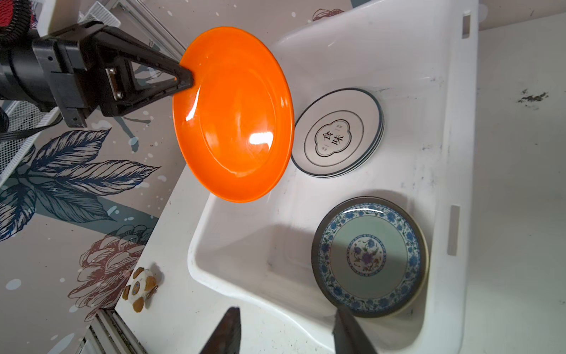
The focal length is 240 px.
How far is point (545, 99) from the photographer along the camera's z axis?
12.04 inches

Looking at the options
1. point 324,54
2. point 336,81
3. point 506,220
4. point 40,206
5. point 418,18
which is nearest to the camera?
point 506,220

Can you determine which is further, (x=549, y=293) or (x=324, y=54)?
(x=324, y=54)

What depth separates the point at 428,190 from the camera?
0.34 metres

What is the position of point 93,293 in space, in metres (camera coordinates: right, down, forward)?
(-0.526, 0.303, 0.668)

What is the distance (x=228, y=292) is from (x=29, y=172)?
0.61m

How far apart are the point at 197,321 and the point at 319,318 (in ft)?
1.15

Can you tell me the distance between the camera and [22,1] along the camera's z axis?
195 millimetres

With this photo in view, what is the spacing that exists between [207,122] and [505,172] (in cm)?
36.8

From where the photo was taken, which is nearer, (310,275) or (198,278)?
(198,278)

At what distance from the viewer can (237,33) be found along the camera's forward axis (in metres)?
0.20

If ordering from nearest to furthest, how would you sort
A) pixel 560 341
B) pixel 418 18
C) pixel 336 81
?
pixel 560 341
pixel 418 18
pixel 336 81

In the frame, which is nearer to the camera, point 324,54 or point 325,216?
point 325,216

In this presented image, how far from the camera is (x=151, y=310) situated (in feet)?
1.82

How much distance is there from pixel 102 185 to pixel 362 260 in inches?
27.45

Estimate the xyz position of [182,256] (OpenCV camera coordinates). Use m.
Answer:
(-0.239, 0.180, 0.575)

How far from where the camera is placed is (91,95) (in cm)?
21.1

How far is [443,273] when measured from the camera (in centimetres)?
17.2

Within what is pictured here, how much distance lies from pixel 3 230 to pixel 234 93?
0.67 m

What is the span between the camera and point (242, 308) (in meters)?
0.42

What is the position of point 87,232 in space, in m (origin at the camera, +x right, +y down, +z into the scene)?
(-0.524, 0.139, 0.647)

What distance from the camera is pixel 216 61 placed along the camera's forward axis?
0.23 meters

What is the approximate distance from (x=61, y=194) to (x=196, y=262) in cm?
51.9
